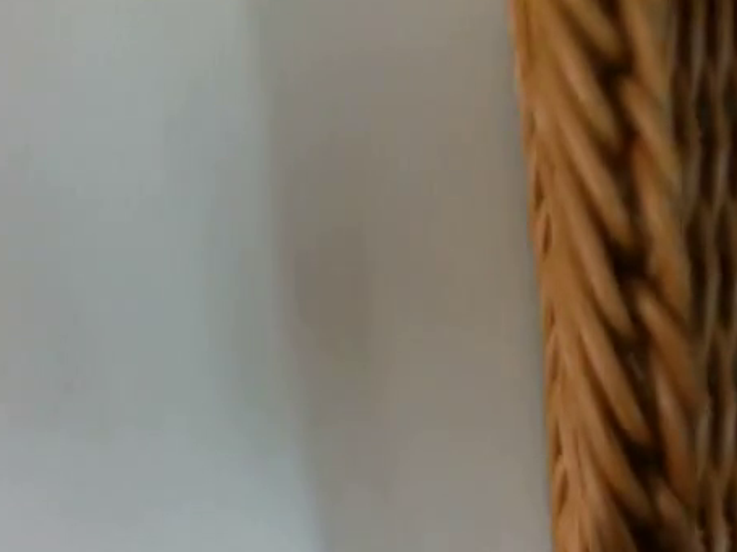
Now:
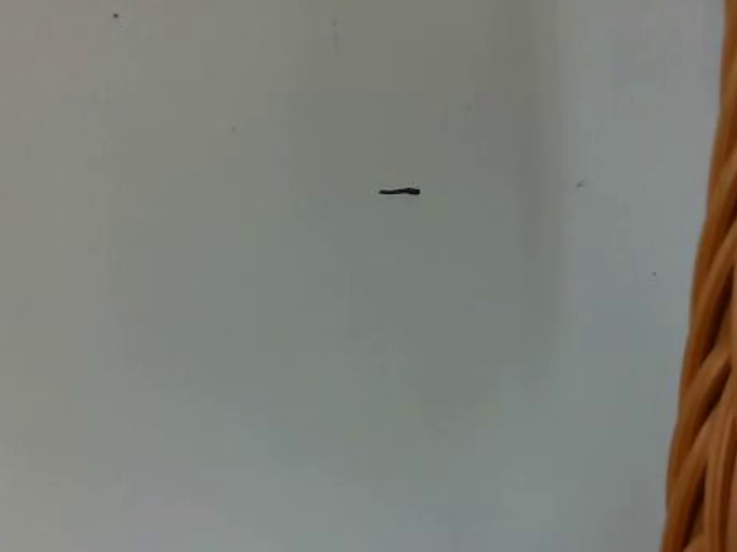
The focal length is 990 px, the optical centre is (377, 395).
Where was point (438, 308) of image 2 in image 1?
out of view
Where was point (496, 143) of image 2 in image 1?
out of view
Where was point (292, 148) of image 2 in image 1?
out of view
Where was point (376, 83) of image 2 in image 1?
out of view
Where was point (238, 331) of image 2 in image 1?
out of view
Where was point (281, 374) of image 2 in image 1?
out of view
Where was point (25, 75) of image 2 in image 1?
out of view
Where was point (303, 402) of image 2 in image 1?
out of view
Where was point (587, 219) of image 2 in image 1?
out of view
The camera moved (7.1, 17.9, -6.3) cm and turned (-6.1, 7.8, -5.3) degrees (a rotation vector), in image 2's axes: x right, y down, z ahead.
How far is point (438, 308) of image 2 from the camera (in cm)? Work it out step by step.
Match in image 1: out of view, so can't triangulate
Depth by eye ≈ 33.9 cm
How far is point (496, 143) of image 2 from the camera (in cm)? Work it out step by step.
Match in image 1: out of view, so can't triangulate
Depth by eye ≈ 33.3 cm
